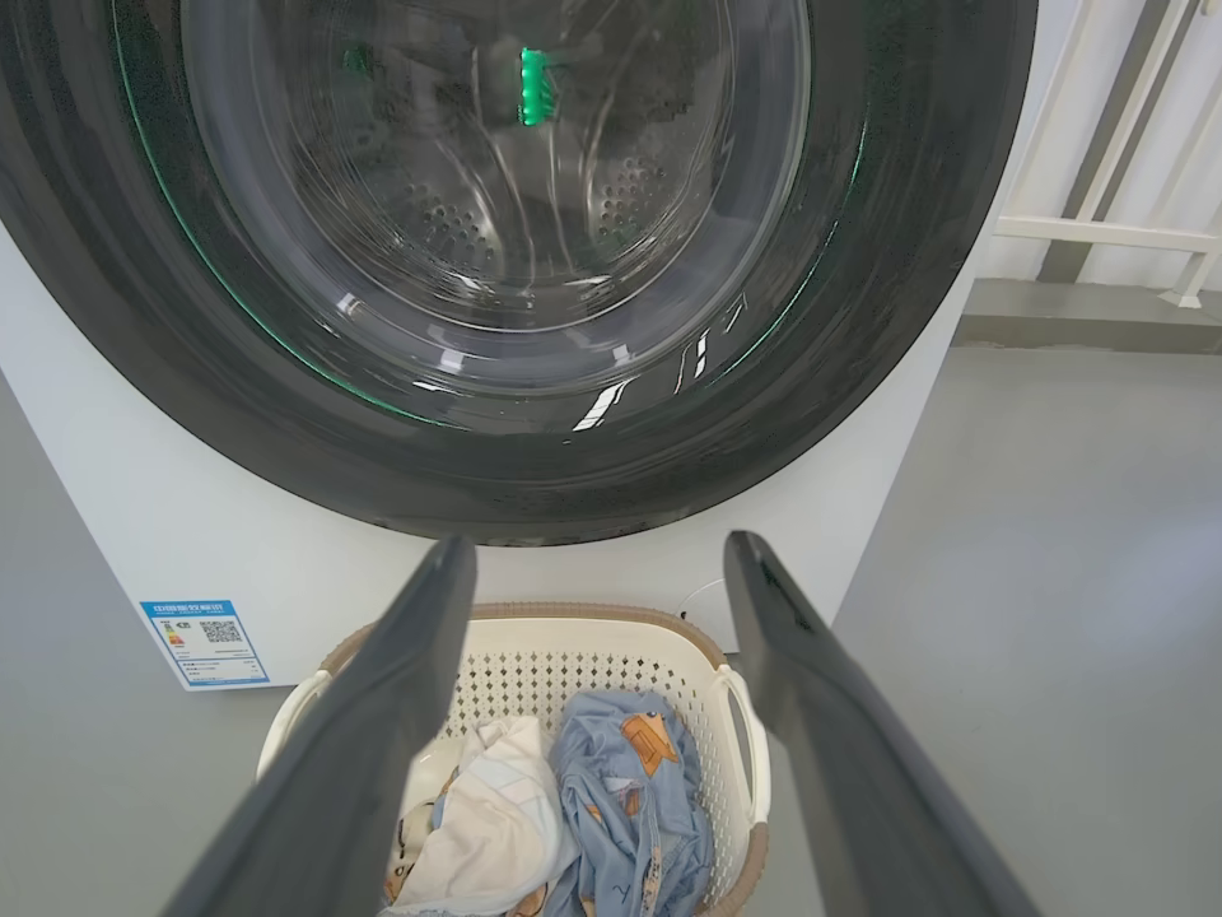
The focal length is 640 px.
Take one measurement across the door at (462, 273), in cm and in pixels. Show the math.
Physical span ≈ 45.4 cm
Edges: (36, 273), (957, 273)
Apparent span = 957 - 36 = 921 px
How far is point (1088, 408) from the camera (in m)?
1.089
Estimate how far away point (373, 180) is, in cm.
35.3
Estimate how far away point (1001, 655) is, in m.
0.632
